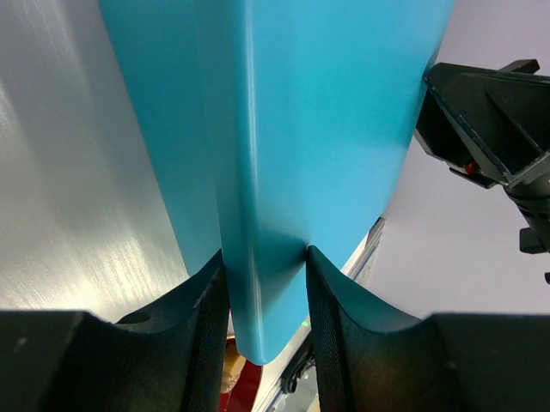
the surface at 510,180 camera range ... 196 mm
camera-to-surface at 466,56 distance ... 493 mm
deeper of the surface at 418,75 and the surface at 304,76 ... The surface at 418,75
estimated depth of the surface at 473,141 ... 197 mm
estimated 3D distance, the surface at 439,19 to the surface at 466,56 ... 379 mm
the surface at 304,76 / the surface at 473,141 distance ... 148 mm
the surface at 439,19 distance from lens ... 187 mm
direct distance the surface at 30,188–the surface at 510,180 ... 234 mm
